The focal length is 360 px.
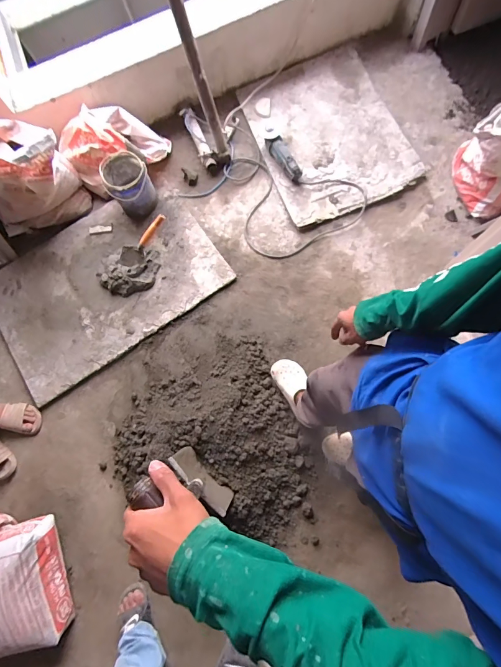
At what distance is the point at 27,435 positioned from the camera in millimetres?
1301

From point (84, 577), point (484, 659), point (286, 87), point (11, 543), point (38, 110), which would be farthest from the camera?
point (286, 87)

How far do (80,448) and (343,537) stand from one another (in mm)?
972

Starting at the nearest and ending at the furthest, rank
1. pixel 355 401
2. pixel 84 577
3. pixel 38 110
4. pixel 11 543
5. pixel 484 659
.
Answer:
pixel 484 659
pixel 355 401
pixel 11 543
pixel 84 577
pixel 38 110

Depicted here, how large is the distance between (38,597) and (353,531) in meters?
0.983

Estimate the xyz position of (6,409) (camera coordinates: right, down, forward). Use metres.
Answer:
(-0.897, 0.280, 1.307)

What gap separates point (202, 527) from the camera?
1.075ft

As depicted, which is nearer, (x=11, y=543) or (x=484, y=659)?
(x=484, y=659)

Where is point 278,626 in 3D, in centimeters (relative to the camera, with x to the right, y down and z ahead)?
(2.3, 23.5, 28.5)

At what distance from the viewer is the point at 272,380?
1297 mm

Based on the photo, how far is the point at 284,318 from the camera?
4.518ft

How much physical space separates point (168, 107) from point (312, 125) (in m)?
0.646

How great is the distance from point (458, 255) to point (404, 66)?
0.978m

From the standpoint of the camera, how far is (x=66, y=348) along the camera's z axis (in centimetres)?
137.5

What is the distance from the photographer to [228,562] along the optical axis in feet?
1.020

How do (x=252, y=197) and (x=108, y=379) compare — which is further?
(x=252, y=197)

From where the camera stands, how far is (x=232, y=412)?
1.178 m

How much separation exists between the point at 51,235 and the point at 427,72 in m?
1.822

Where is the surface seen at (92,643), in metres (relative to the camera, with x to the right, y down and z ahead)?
(-0.501, 0.987, 1.130)

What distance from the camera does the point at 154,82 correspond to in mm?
1521

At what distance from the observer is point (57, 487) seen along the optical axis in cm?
127.8

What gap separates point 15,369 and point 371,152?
170.2 centimetres

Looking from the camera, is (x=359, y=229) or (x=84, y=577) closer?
(x=84, y=577)
